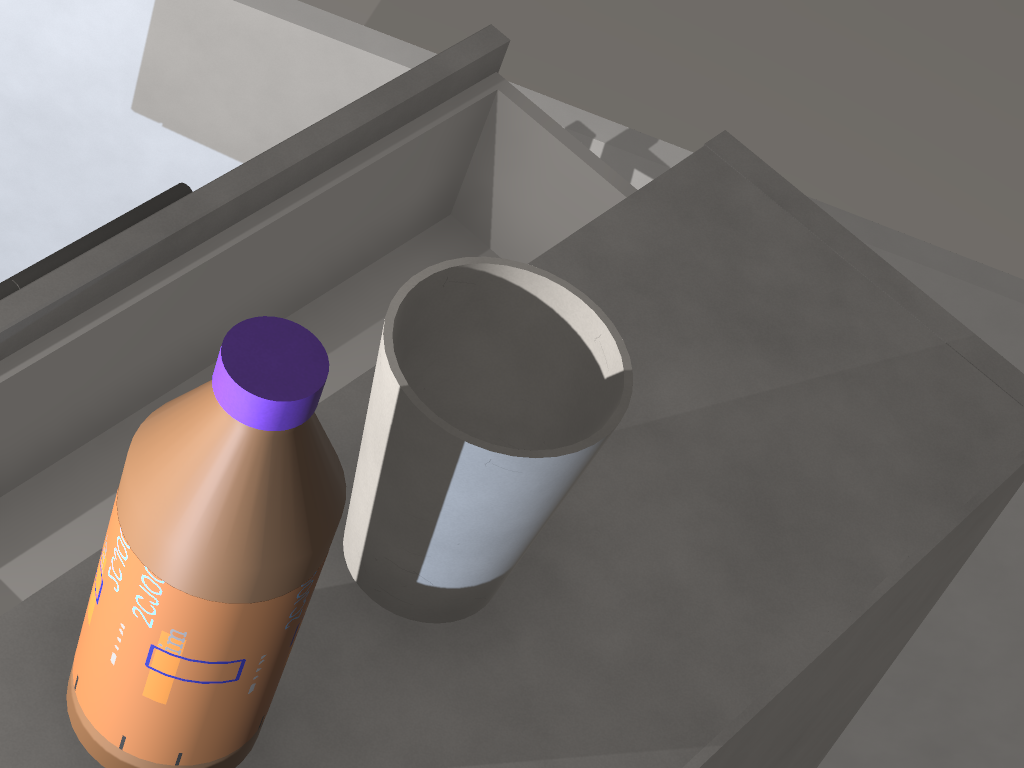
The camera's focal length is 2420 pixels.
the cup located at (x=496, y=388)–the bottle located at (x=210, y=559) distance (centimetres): 18
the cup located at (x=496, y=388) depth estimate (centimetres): 83
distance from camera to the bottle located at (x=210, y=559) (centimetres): 67
